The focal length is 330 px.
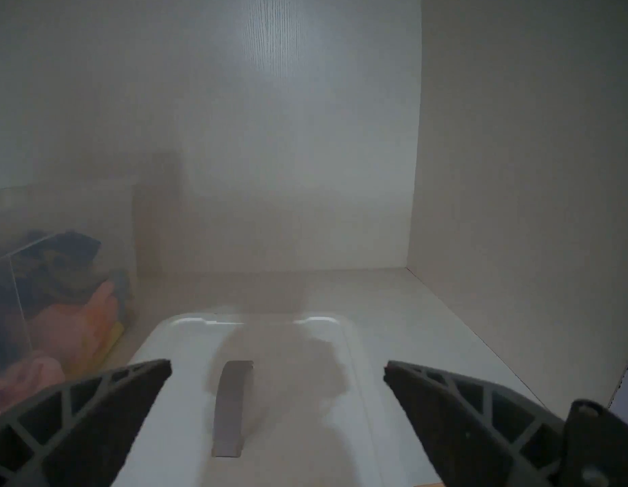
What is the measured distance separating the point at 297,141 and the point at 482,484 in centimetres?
64.4

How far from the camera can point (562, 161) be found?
0.322 m

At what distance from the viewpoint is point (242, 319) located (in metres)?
0.490

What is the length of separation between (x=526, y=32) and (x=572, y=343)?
0.343 metres

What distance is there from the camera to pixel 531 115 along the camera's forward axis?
1.189ft

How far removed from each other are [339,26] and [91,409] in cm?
69.7

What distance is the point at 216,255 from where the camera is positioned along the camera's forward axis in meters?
0.700

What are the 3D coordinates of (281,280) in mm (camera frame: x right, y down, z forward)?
(-64, 75, 672)

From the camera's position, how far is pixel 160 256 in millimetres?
686

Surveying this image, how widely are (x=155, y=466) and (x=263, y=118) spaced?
1.914 feet

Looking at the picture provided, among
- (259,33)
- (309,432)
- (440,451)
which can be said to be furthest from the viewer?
(259,33)

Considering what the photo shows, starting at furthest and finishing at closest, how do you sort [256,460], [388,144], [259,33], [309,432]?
[388,144], [259,33], [309,432], [256,460]

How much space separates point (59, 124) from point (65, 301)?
46.3 centimetres

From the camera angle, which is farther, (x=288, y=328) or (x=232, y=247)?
(x=232, y=247)

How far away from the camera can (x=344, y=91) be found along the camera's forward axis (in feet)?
2.076

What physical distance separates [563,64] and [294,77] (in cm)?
44.4

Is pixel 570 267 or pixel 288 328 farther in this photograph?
pixel 288 328

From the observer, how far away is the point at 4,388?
233mm

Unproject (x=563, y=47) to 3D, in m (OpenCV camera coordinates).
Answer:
(0.254, -0.200, 0.297)

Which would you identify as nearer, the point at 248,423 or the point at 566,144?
the point at 248,423

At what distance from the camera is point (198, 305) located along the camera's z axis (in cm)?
55.5

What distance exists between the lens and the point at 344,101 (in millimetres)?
638

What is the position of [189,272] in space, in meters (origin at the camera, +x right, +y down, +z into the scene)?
(-0.274, 0.061, 0.704)
